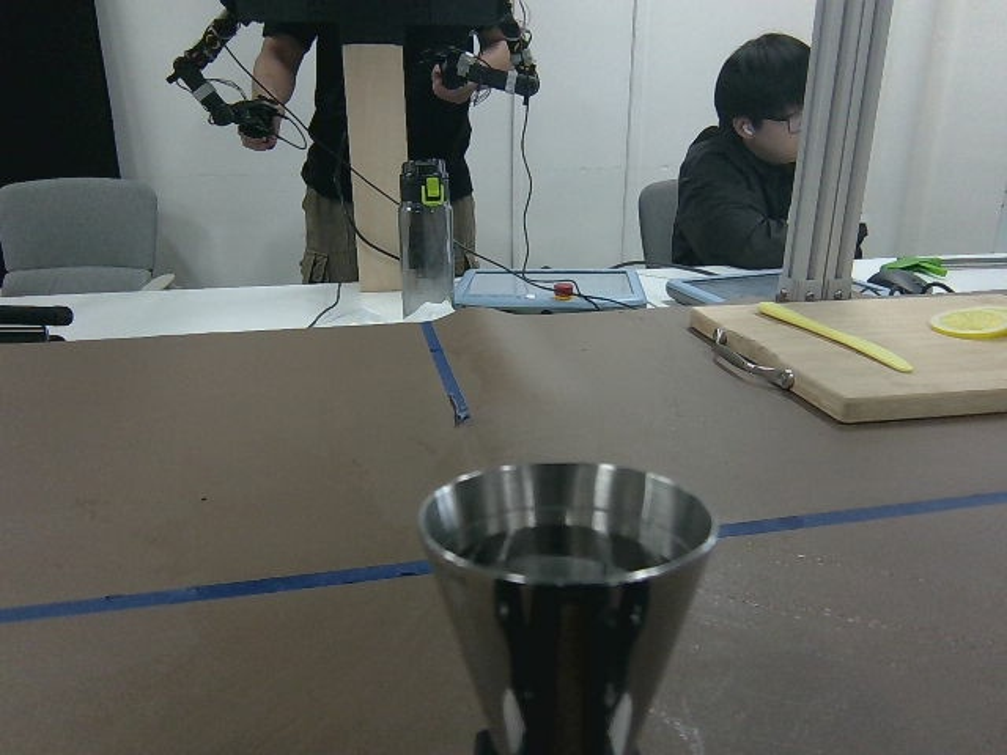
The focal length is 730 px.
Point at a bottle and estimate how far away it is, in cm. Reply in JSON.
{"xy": [425, 227], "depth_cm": 90.4}
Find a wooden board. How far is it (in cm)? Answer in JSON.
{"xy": [960, 376], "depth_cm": 48.9}
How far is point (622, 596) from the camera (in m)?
0.15
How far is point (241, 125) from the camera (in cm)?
129.5
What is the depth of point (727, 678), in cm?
25.3
